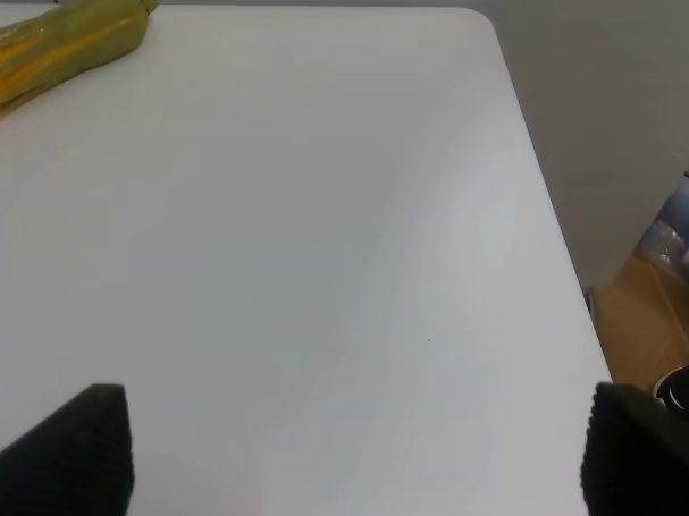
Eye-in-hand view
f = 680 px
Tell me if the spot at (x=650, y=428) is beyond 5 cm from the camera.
Yes.
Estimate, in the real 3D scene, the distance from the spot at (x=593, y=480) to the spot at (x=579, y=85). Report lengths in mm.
Just about 841 mm.
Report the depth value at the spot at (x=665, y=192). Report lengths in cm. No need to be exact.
Approximately 109 cm.
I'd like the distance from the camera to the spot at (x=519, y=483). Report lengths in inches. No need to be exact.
It's 13 in away.
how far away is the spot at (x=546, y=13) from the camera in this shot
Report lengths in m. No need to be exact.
I'd estimate 0.78 m.
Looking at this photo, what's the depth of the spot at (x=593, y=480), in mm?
Approximately 120 mm.
